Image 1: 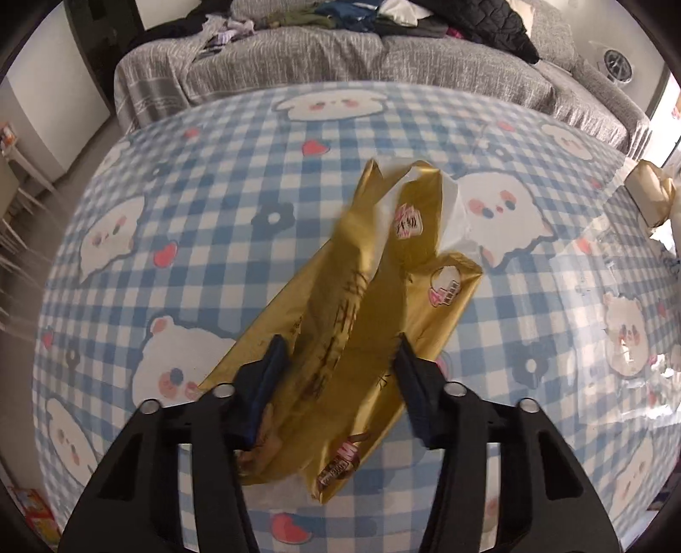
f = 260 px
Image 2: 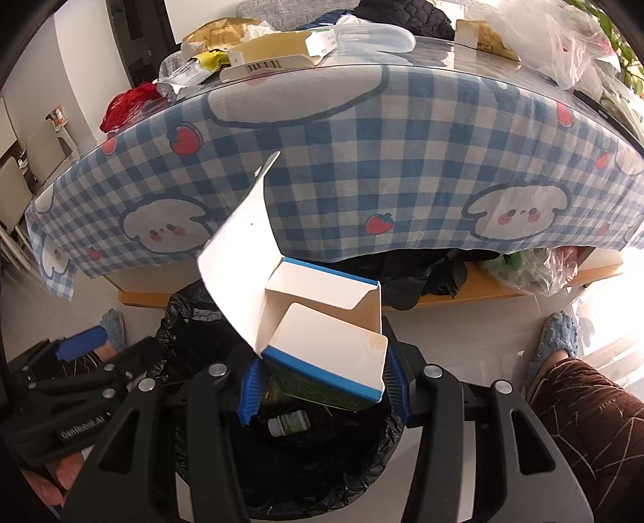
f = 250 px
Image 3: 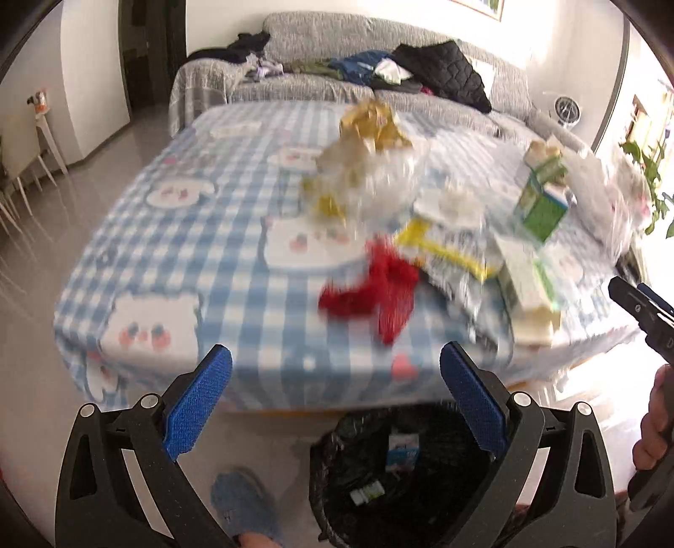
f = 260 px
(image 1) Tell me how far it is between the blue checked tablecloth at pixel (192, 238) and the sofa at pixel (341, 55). Roughly 0.711m
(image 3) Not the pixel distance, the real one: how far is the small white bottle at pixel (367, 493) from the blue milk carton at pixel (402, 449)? Roughly 0.135m
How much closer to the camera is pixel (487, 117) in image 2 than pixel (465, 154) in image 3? 0.306m
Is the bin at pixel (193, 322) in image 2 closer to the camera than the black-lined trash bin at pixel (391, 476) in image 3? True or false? True
